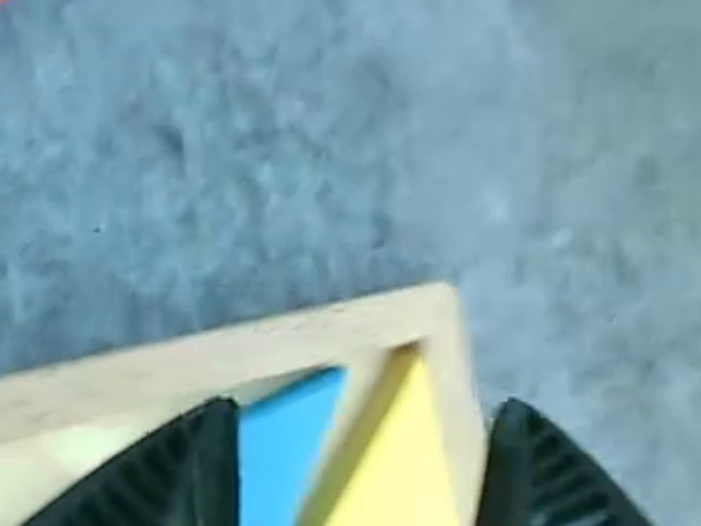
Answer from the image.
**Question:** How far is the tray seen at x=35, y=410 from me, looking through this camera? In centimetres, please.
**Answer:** It's about 13.6 cm away.

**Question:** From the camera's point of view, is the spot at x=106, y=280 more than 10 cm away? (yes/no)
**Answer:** yes

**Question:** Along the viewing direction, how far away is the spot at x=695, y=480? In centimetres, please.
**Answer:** Roughly 20.5 cm.

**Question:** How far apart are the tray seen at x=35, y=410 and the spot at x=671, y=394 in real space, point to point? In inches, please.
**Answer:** Looks like 5.3 in.

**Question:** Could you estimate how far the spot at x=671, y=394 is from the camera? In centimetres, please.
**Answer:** About 20.2 cm from the camera.

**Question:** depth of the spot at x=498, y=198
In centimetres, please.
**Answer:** Roughly 18.4 cm from the viewpoint.

